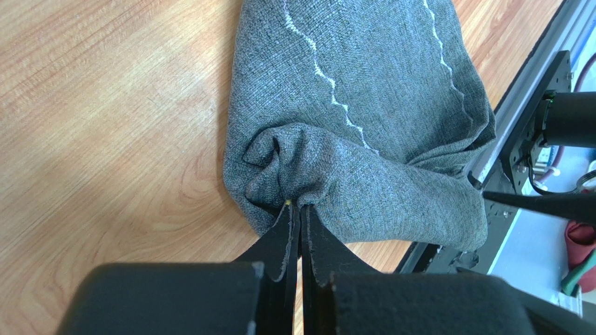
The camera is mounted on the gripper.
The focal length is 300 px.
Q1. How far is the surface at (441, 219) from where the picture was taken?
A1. Around 19.4 cm

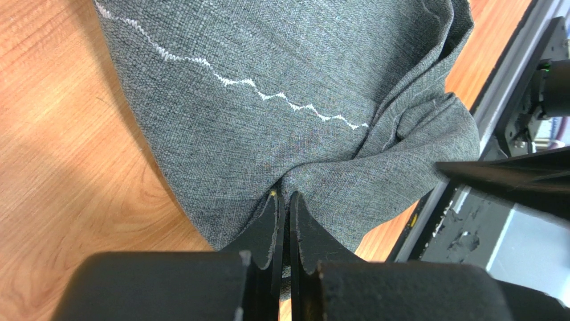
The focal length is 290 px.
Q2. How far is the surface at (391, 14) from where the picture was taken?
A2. Around 18.9 cm

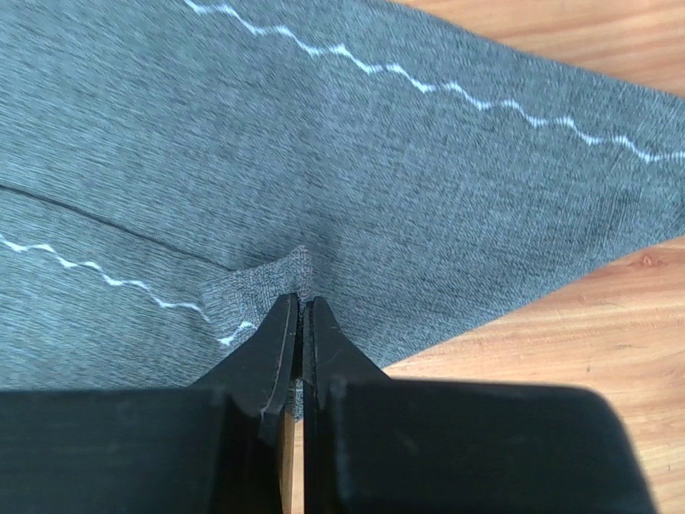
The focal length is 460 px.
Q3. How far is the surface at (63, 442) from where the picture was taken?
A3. Around 3.0 cm

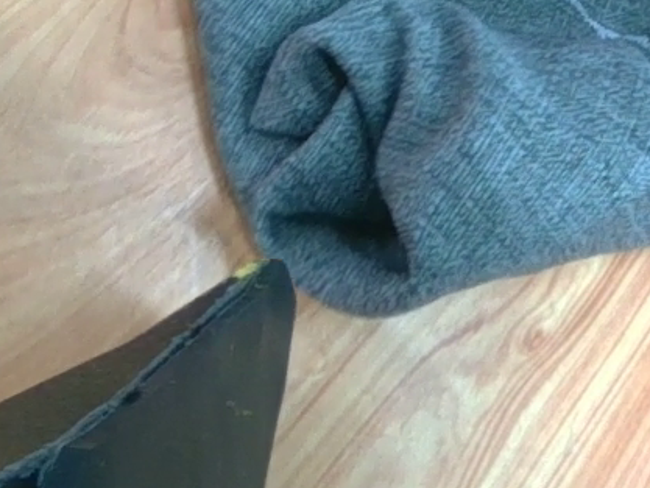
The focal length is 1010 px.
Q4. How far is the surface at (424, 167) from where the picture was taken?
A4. Around 16.7 cm

